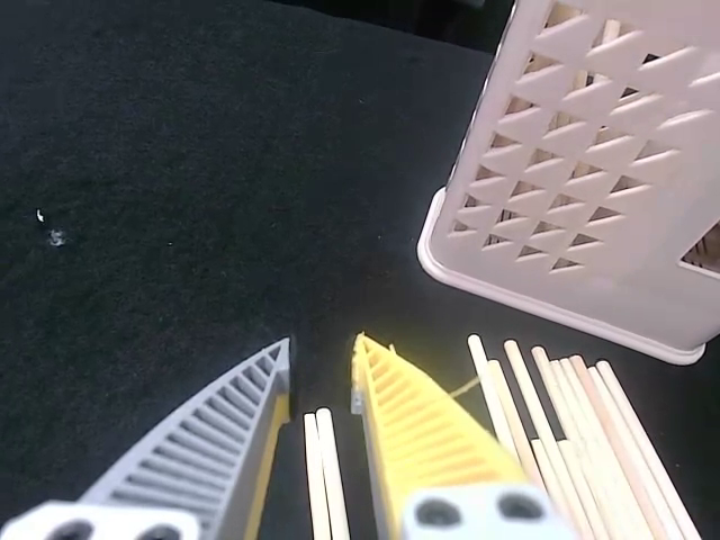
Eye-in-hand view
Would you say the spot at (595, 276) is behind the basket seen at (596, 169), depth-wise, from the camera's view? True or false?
True.
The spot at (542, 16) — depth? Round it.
16 centimetres.
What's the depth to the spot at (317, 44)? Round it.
37 centimetres.
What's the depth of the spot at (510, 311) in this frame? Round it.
24 centimetres.
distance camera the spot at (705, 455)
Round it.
21 centimetres.
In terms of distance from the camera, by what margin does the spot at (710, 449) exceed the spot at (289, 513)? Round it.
4 centimetres.
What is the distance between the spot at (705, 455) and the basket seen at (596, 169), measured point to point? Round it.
13 centimetres.
